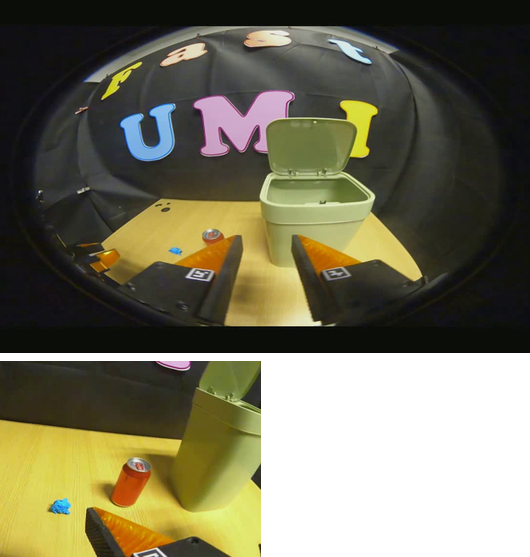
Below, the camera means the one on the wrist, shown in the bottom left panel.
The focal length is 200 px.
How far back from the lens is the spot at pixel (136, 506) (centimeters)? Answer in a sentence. Measured from the camera, the spot at pixel (136, 506) is 45.7 cm away.
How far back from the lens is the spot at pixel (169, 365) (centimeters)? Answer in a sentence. Measured from the camera, the spot at pixel (169, 365) is 59.6 cm away.
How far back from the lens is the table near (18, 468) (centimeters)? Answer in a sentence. Measured from the camera, the table near (18, 468) is 44.2 cm away.
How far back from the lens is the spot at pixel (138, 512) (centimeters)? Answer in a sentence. Measured from the camera, the spot at pixel (138, 512) is 44.2 cm away.
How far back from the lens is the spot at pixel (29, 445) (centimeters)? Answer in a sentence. Measured from the camera, the spot at pixel (29, 445) is 55.3 cm away.
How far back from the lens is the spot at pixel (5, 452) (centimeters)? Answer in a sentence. Measured from the camera, the spot at pixel (5, 452) is 47.7 cm away.
